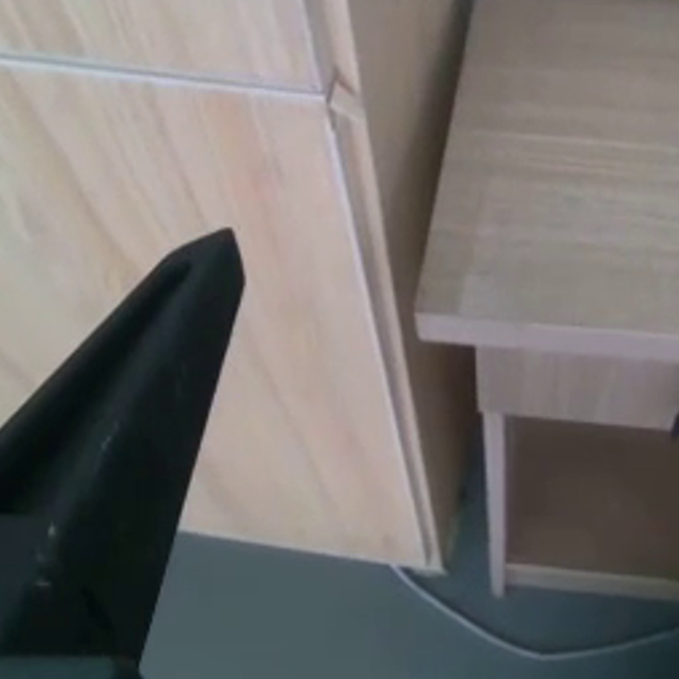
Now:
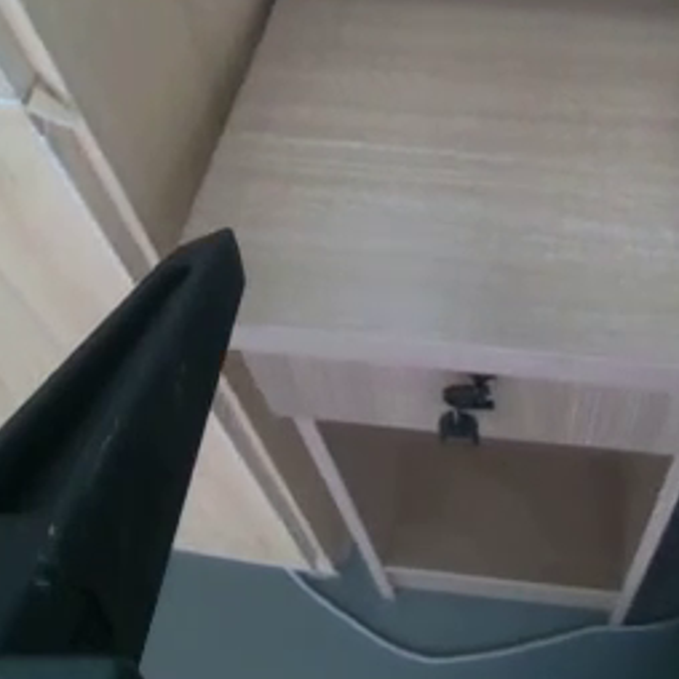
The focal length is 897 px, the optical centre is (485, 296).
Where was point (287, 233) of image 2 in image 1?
[538, 231]
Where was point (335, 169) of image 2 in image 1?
[572, 166]
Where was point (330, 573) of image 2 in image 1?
[438, 570]
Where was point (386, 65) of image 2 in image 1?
[601, 61]
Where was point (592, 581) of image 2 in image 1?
out of view
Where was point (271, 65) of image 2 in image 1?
[485, 61]
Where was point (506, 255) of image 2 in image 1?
out of view
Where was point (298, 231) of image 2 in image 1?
[548, 228]
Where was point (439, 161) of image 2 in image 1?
[675, 159]
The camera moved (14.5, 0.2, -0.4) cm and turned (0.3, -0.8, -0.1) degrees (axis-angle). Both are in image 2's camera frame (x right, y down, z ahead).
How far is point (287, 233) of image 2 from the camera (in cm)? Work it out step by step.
Same point in image 1: (538, 231)
Lens distortion: small
With the camera's turn undone = (538, 231) rotated by (-0.3, 0.8, 0.1) degrees = (551, 236)
Parallax in x = 551 - 287 = 264 px
Pixels from centre = 551 - 485 = 66 px
Depth = (focal length × move right - pixels from centre × move ahead) / parallax = (897 × 14.5 - 66 × (-0.4)) / 264 = (13006.5 - (-26.4)) / 264 = 13032.9 / 264 = 49.4 cm
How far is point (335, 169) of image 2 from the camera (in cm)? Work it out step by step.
Same point in image 1: (572, 166)
Lens distortion: small
With the camera's turn undone = (572, 166) rotated by (-0.3, 0.8, 0.1) degrees = (585, 171)
Parallax in x = 585 - 335 = 250 px
Pixels from centre = 585 - 485 = 100 px
Depth = (focal length × move right - pixels from centre × move ahead) / parallax = (897 × 14.5 - 100 × (-0.4)) / 250 = (13006.5 - (-40)) / 250 = 13046.5 / 250 = 52.2 cm
